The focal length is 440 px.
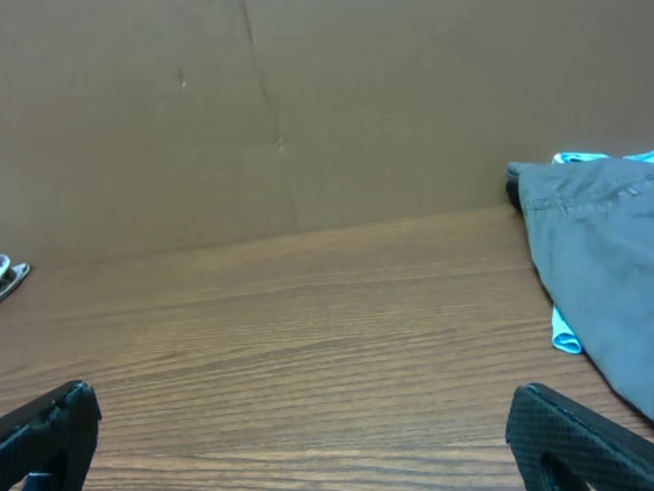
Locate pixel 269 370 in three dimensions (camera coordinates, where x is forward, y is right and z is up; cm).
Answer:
(38.9, -5.2, -11.0)

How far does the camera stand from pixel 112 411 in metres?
0.374

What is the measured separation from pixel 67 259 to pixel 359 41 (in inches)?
21.81

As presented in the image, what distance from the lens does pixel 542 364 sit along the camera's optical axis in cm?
34.2

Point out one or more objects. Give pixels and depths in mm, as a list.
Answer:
- grey garment (647,273): 355 mm

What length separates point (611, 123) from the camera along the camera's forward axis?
0.565 metres

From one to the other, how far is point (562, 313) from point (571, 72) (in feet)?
1.062

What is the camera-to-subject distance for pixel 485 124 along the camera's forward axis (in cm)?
56.7

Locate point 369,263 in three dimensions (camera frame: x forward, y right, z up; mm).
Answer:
(530, 50, -22)

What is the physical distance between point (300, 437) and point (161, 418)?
124mm

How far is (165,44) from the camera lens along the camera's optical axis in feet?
1.730

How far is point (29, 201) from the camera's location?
0.638 metres

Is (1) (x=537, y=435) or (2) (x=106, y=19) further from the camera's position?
(2) (x=106, y=19)

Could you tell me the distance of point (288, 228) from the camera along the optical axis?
25.33 inches

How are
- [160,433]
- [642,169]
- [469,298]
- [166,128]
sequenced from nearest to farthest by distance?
[160,433] < [469,298] < [642,169] < [166,128]

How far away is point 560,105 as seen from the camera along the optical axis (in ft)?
1.825

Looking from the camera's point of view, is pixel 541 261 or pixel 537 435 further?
pixel 541 261

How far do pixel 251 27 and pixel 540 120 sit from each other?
37.3 centimetres
